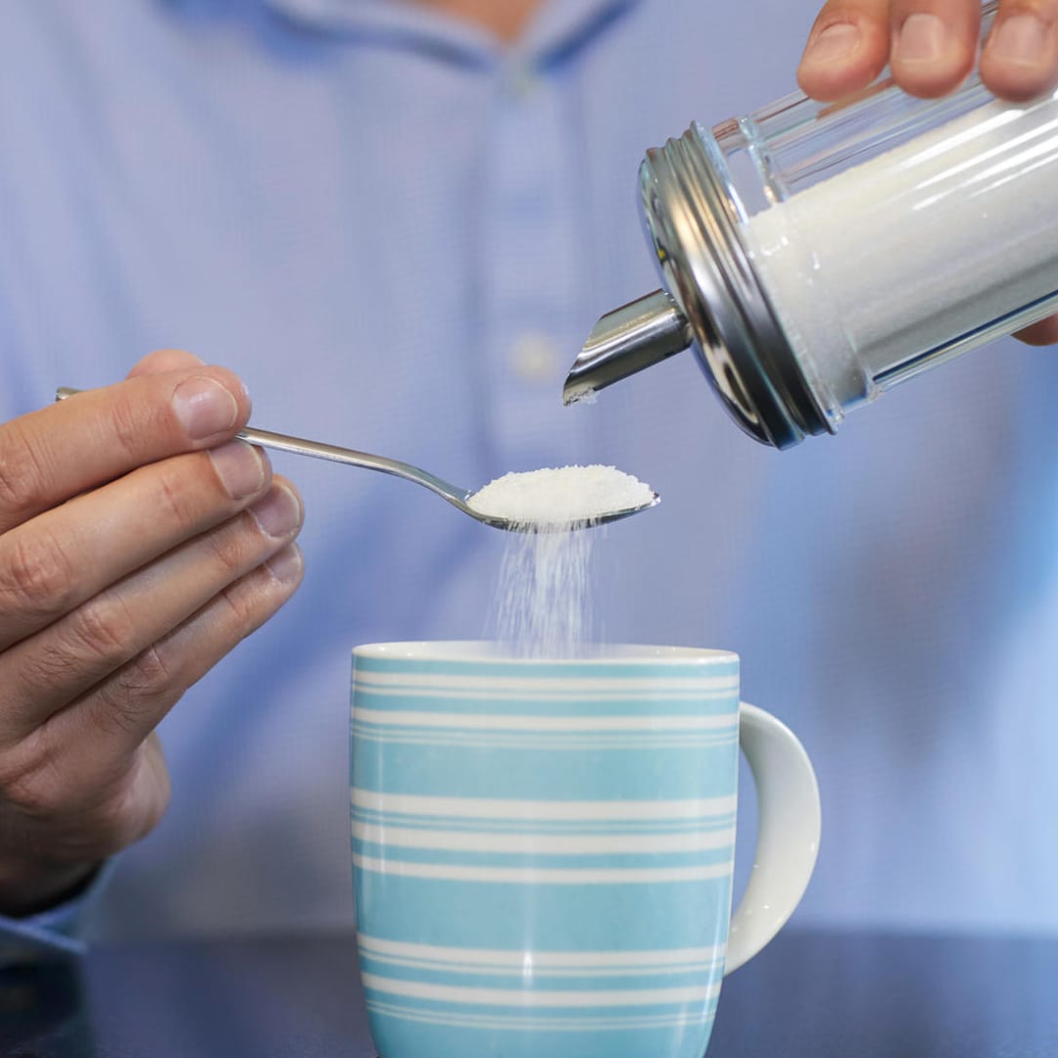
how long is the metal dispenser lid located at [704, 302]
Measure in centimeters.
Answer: It's 6.9 centimeters long.
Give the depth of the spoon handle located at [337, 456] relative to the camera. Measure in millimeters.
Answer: I'd say 517 millimeters.
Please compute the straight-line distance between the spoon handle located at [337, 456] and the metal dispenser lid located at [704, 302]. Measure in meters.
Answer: They're about 0.088 meters apart.
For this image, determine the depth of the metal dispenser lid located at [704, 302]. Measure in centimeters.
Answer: It's roughly 49.6 centimeters from the lens.
